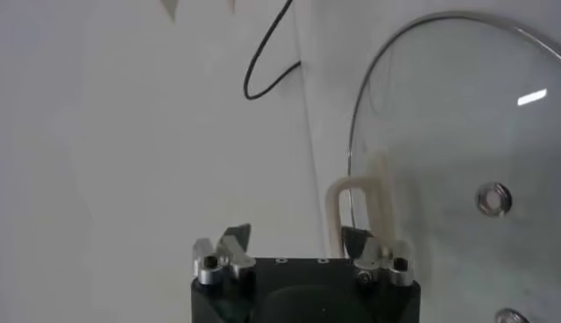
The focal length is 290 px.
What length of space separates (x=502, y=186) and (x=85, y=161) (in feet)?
2.074

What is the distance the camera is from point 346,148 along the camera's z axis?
0.371m

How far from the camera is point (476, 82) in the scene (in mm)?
146

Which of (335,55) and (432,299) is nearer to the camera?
(432,299)

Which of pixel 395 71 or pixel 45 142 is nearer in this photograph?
pixel 395 71

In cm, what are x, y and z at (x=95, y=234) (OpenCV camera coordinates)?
(-34.7, 13.4, 53.3)

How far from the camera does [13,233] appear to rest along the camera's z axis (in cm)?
51.7

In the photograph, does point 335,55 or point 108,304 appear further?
point 108,304

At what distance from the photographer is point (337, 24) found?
354mm

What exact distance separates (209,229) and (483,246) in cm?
47.8

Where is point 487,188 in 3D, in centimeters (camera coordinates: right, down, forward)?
(10.6, 1.3, 14.7)

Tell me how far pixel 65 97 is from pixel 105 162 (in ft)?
0.501

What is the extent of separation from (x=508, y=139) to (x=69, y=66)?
27.82 inches

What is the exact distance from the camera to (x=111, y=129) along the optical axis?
55.9cm

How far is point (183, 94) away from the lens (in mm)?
580

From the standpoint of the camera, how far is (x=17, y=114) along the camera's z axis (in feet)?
1.783

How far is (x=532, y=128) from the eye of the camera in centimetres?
12.2

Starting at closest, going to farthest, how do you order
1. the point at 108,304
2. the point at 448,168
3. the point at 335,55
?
the point at 448,168 → the point at 335,55 → the point at 108,304

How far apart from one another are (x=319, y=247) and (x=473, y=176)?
0.437 meters

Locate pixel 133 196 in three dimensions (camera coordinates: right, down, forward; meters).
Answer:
(-0.284, 0.063, 0.549)

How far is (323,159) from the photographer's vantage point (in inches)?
19.57

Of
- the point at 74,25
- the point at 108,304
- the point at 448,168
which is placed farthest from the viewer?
the point at 74,25

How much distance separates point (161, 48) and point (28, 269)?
478mm
